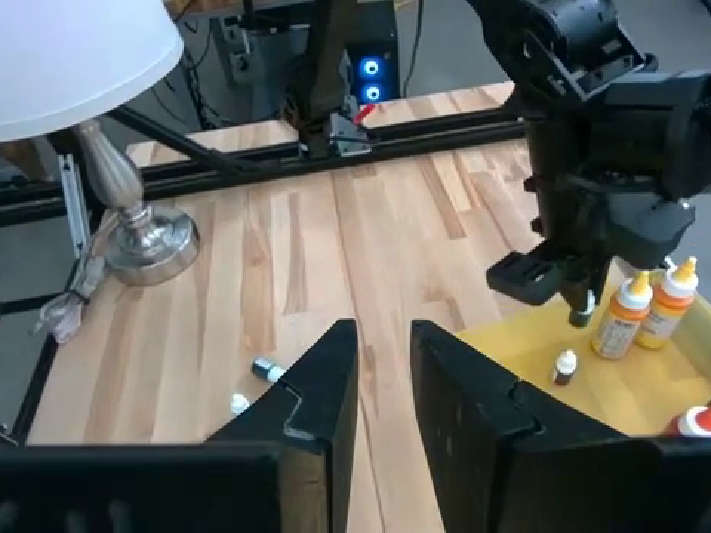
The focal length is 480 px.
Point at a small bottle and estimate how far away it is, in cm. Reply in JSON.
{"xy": [627, 311], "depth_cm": 45.0}
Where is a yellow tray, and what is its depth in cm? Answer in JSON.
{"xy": [631, 391], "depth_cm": 47.7}
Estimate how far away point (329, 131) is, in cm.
76.1
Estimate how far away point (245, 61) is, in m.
2.402
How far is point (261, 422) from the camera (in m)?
0.062
